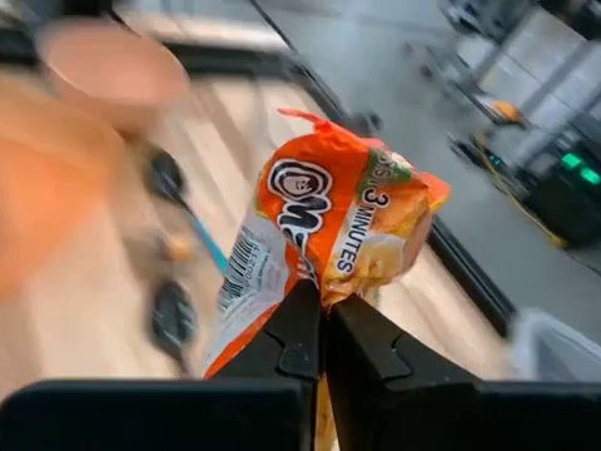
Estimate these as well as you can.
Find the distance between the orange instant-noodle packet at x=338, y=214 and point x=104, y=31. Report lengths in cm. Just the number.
52.6
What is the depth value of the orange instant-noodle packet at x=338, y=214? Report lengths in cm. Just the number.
9.9
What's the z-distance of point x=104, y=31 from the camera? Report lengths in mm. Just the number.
494
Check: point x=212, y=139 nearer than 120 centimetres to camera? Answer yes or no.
Yes.
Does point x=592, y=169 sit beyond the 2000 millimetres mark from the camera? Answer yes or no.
Yes.
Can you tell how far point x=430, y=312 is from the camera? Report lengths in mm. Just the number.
512
